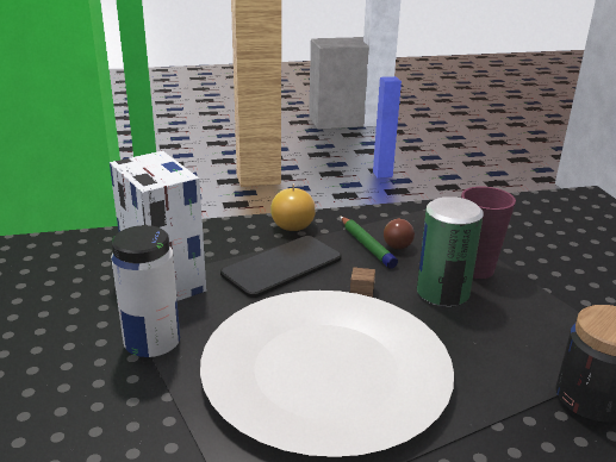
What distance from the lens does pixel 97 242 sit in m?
0.95

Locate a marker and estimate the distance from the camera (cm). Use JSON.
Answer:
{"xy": [369, 243], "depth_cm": 93.0}

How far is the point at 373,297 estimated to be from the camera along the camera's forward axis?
84.0cm

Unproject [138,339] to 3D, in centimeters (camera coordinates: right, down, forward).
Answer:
(-17.9, 11.6, 70.9)

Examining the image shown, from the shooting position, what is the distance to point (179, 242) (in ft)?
2.58

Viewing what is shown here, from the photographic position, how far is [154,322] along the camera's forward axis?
0.70 meters

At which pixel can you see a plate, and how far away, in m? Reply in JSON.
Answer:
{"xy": [327, 373], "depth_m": 0.706}

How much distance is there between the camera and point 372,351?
2.423ft

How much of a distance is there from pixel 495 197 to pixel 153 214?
437 mm

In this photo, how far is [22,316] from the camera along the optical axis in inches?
31.16

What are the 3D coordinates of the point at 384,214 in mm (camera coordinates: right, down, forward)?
(118, -24, 1042)

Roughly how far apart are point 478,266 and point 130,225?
441 millimetres

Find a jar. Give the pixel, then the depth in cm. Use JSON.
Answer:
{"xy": [604, 363], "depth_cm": 62.1}

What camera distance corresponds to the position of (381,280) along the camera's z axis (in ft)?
2.87

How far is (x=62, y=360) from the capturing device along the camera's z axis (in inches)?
28.47

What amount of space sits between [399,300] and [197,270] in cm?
25.3

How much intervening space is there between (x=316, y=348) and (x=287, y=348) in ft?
0.10
